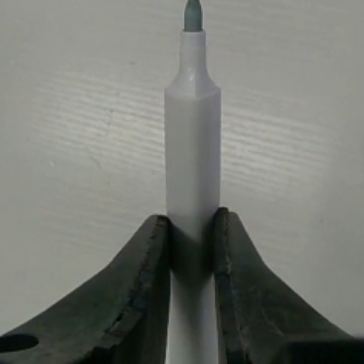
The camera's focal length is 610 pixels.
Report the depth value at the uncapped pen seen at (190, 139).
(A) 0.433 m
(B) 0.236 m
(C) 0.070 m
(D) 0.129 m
D
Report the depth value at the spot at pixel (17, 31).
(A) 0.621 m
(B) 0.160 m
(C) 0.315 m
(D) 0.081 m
C
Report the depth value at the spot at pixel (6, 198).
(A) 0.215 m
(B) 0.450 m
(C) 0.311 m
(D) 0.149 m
C
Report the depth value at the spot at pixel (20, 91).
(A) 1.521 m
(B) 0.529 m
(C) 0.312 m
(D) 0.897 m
C
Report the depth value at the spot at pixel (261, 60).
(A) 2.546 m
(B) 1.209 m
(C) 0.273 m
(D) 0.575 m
C
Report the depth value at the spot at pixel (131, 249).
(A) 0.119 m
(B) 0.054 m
A
